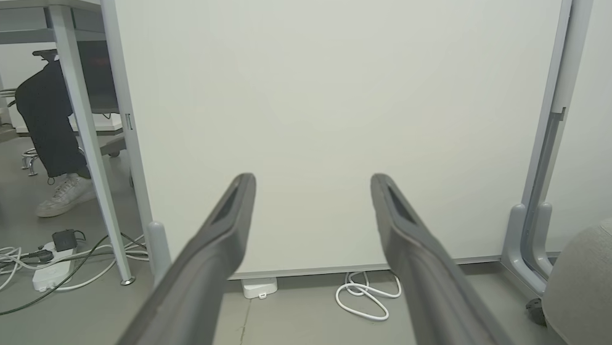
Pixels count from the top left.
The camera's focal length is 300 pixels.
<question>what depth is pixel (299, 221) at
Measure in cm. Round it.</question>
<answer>78cm.</answer>
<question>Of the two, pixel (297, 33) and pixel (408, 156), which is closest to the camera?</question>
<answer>Pixel (297, 33).</answer>
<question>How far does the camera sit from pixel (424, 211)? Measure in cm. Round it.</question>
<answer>78cm.</answer>
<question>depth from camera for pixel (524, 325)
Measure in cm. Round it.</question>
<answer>71cm.</answer>
